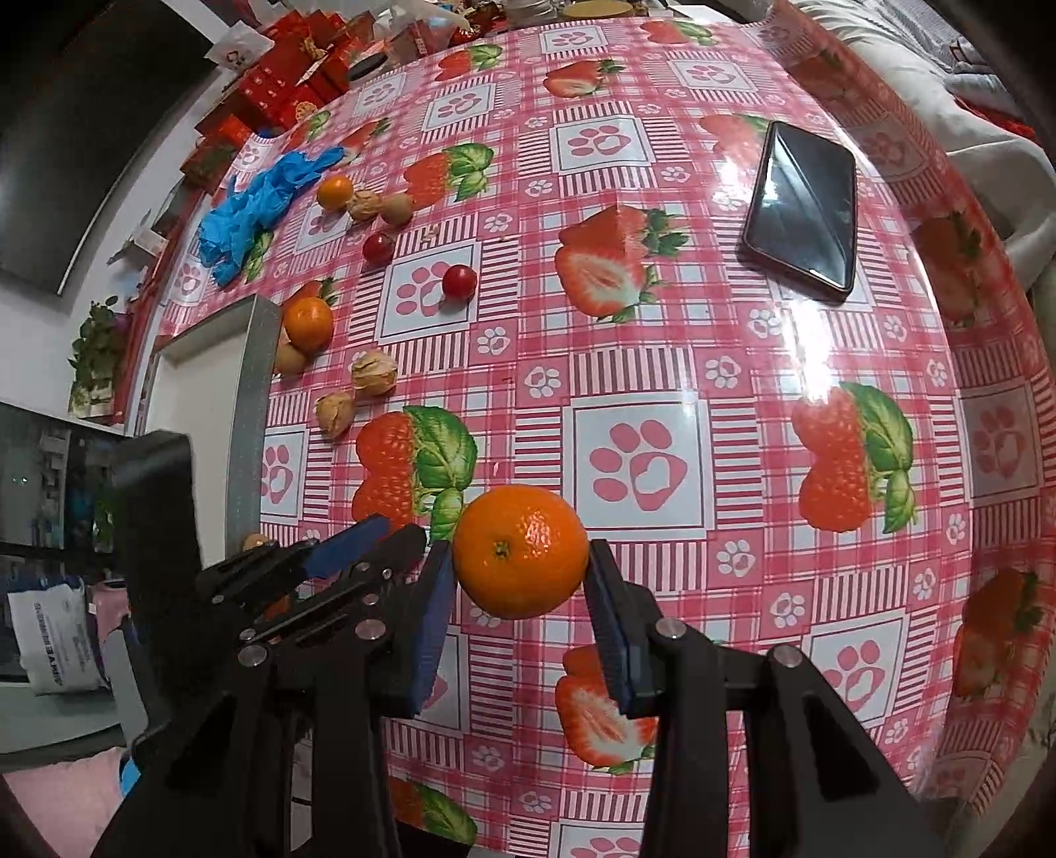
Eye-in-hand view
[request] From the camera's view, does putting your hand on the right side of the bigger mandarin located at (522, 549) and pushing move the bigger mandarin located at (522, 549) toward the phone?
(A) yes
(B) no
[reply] (B)
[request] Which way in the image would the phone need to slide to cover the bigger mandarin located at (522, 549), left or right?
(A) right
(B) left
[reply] (B)
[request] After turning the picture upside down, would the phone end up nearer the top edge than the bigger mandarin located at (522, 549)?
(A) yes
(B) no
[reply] (B)
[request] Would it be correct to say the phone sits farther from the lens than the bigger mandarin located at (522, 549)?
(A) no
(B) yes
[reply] (B)
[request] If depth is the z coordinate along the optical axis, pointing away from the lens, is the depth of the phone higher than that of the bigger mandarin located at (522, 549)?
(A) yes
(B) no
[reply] (A)
